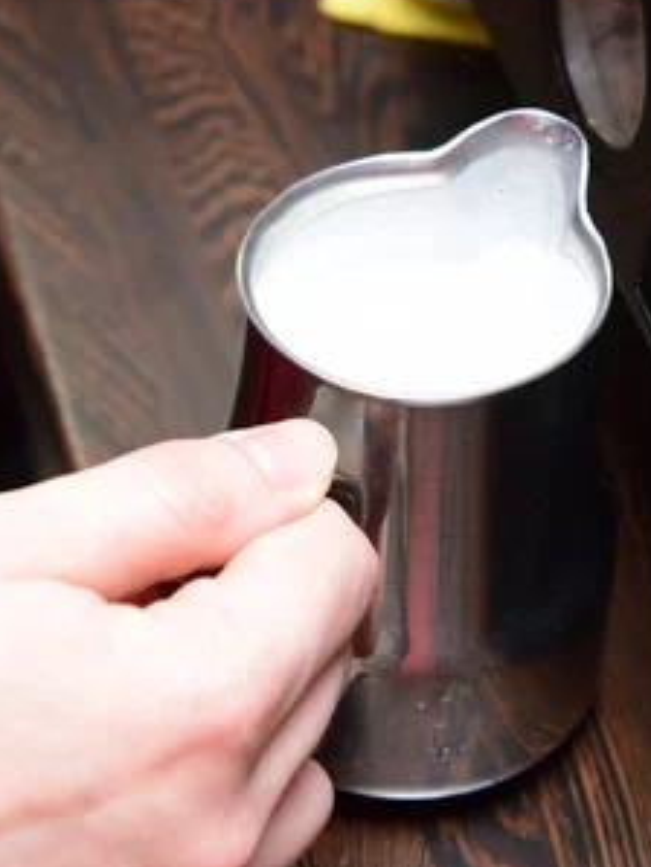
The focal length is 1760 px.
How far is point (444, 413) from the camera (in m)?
0.502
